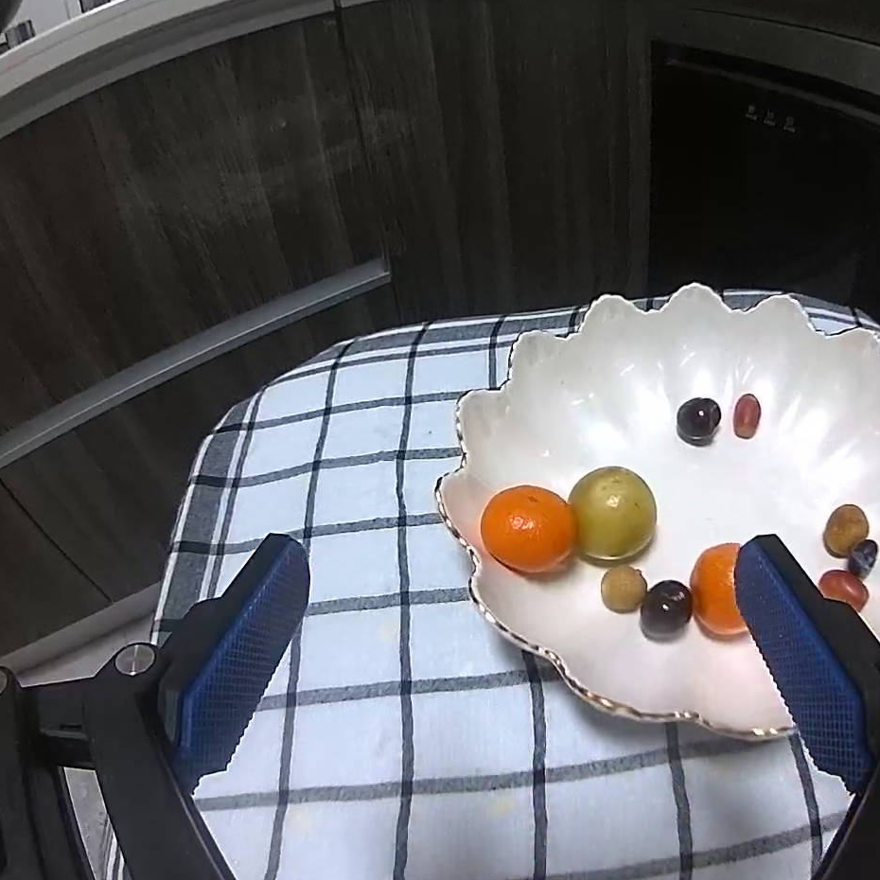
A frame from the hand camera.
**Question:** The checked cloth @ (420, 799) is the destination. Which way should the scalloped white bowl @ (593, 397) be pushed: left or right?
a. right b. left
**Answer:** b. left

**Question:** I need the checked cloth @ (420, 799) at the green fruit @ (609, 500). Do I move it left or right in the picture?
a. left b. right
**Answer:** b. right

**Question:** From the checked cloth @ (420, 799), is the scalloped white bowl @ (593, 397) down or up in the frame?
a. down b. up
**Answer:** b. up

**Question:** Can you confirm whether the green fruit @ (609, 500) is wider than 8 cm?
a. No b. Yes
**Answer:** a. No

